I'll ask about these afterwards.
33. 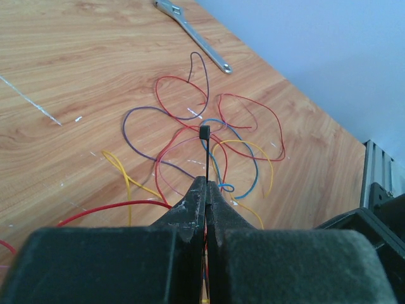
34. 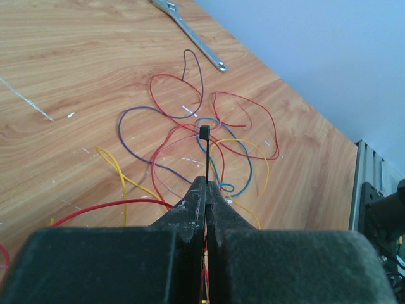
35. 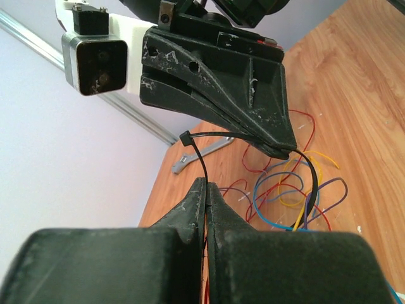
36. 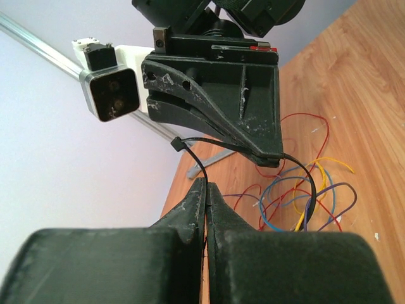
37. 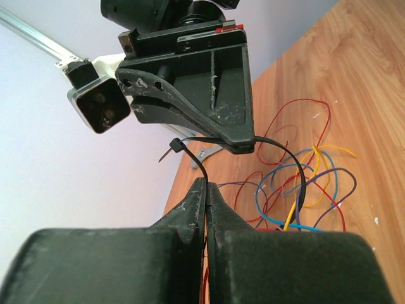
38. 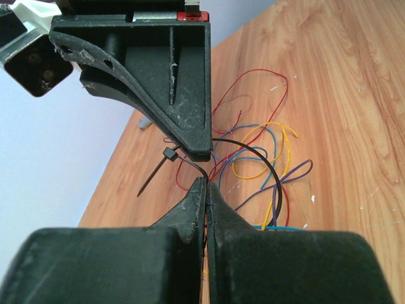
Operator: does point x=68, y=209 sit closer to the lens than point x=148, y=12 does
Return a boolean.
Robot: False
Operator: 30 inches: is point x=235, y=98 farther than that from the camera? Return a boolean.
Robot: False
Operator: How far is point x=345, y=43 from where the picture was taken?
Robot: 12.1 inches.
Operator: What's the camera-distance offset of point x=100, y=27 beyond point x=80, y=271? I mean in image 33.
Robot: 13.8 inches.
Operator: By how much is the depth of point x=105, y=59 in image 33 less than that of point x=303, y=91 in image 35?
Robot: 3.8 inches.
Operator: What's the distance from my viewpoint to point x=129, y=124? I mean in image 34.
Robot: 11.2 inches.
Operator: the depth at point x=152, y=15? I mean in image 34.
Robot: 19.2 inches.
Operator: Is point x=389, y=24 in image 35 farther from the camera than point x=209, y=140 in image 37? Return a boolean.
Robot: True
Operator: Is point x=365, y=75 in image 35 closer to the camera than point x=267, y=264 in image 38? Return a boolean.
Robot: False
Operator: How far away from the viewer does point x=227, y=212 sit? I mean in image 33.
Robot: 3.7 inches.
